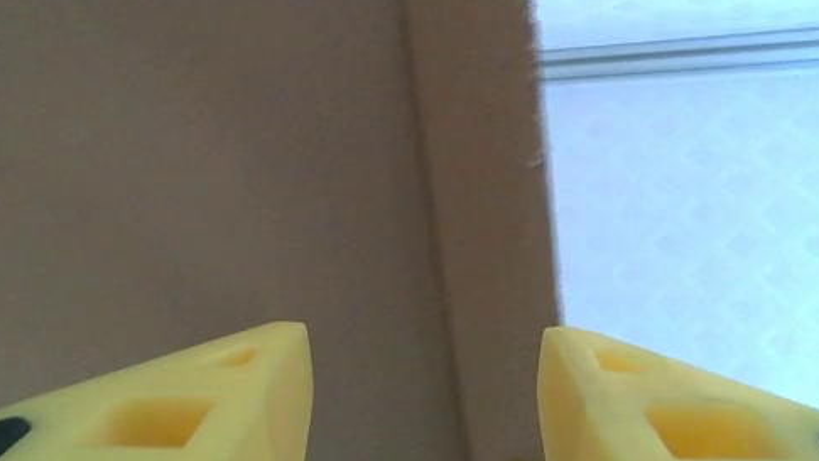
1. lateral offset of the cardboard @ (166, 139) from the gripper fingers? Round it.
Left: 7 cm
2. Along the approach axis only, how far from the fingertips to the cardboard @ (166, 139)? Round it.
About 9 cm
